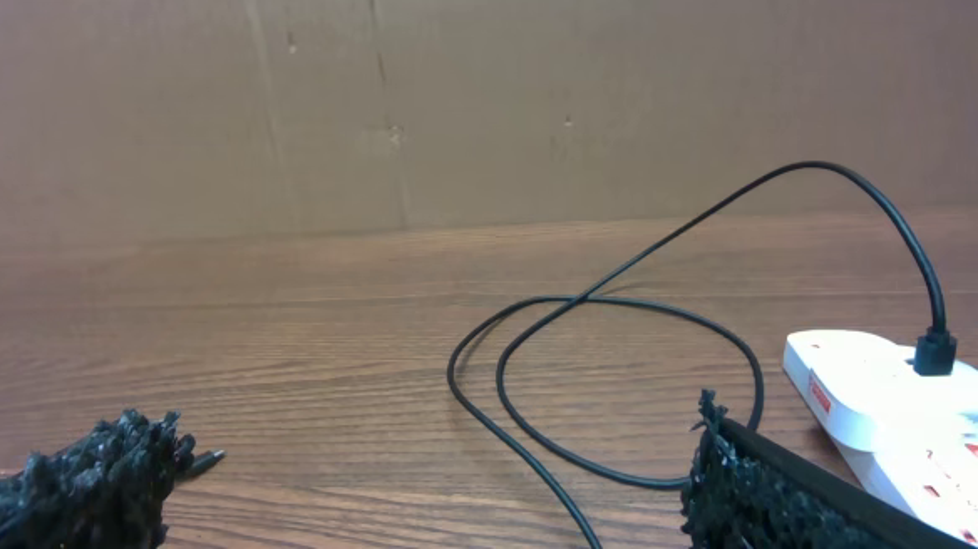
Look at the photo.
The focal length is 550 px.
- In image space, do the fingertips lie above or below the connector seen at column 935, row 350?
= below
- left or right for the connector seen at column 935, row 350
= right
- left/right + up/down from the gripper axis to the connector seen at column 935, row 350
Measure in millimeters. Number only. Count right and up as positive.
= (239, -82)
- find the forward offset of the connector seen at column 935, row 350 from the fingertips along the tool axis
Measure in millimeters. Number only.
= 144
